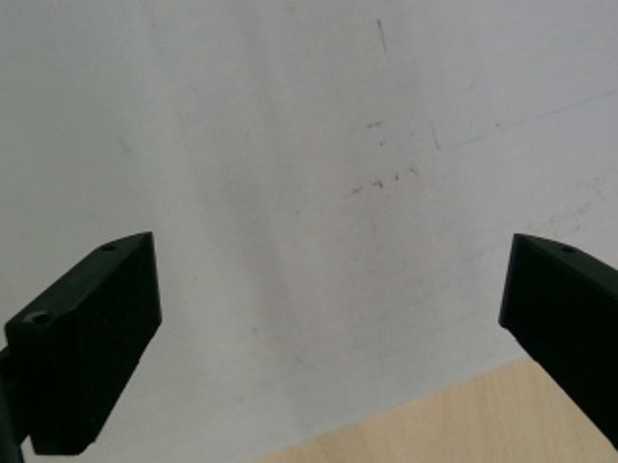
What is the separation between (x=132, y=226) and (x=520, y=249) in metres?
0.156

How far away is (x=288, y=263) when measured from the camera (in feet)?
0.660

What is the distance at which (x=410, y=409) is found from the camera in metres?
0.228

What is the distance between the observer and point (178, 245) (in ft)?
0.627

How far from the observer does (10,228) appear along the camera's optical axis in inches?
6.98

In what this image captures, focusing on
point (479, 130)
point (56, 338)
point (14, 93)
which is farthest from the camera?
point (479, 130)

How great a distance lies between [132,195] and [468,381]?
19.7 centimetres

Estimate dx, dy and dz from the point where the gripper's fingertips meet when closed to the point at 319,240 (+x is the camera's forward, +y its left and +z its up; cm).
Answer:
(8.9, -0.1, 0.2)

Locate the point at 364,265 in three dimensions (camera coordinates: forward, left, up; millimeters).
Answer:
(208, -27, -17)

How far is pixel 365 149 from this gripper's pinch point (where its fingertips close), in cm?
10.0

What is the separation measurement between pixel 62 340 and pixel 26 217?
0.145 meters

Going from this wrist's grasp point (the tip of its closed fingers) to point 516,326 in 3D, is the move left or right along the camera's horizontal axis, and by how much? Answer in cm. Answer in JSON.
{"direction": "right", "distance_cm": 4.3}

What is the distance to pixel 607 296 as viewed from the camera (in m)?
0.073

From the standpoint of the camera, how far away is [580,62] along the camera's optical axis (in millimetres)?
210

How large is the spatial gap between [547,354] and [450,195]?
0.429 feet

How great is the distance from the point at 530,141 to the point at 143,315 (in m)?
0.200

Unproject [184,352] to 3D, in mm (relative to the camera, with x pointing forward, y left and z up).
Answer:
(200, 60, -58)

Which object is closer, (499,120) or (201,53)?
(201,53)

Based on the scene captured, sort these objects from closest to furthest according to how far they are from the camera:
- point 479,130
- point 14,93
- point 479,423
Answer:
point 14,93 < point 479,130 < point 479,423

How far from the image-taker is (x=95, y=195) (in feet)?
0.594

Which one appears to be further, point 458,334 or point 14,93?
point 458,334

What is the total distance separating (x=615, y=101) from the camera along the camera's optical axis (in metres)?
0.217

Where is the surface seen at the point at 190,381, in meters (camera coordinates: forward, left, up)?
(0.202, 0.058, -0.073)

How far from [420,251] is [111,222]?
0.147 metres

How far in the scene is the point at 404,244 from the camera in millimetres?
210

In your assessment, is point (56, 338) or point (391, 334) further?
point (391, 334)

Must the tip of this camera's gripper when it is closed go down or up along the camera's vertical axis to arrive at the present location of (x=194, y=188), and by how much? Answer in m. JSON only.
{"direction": "up", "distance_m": 0.026}
